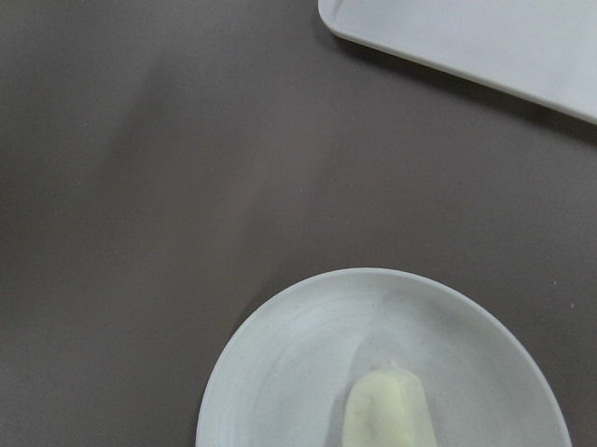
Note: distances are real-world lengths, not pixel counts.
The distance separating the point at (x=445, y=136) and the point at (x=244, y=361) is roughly 7.8 in.
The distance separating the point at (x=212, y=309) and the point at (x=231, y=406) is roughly 2.7 in.
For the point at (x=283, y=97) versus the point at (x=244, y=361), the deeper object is the point at (x=283, y=97).
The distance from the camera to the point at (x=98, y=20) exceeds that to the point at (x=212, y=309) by 4.5 in.
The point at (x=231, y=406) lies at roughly 10.6 in from the camera.
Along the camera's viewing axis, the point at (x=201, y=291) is 12.3 in out.
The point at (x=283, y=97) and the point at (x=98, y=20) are 8.9 in apart.
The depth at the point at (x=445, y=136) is 11.4 in.
